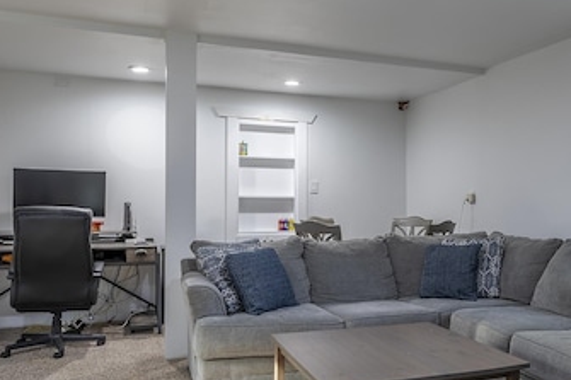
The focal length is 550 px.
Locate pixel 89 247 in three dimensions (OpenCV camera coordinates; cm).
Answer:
(-142, 44, 407)

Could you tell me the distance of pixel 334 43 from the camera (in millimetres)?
4265

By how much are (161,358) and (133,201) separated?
6.40 ft

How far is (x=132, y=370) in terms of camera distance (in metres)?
3.59

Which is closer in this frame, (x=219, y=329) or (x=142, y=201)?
(x=219, y=329)

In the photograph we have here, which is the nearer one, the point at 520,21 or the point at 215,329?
the point at 215,329

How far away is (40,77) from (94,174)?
100cm

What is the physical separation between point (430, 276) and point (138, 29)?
2.65 metres

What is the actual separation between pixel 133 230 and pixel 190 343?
84.3 inches

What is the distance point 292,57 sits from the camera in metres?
4.46

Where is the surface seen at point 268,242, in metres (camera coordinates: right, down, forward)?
(-0.12, 0.39, 3.95)

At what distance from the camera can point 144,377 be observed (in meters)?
3.44

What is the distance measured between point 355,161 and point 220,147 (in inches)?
58.3

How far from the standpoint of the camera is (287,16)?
3.70 meters

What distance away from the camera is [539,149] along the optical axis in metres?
4.09

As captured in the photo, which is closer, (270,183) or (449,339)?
(449,339)

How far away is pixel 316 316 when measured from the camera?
3171 mm

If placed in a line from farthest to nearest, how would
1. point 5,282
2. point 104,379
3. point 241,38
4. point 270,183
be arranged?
point 270,183, point 5,282, point 241,38, point 104,379

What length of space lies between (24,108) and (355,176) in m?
3.27

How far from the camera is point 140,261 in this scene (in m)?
4.53

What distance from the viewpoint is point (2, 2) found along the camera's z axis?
3.57 meters

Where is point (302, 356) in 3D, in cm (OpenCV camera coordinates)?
(8, 73, 231)

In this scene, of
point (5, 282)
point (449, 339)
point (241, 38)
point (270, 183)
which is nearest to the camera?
point (449, 339)
